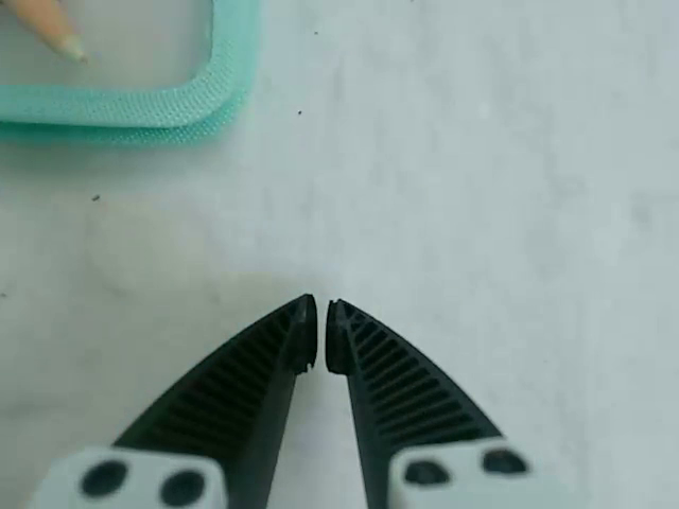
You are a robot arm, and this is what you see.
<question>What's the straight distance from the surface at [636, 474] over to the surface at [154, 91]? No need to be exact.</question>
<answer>204 mm</answer>
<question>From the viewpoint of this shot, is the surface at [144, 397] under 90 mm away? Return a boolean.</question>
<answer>false</answer>
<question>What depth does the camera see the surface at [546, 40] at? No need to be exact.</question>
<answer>177 mm</answer>
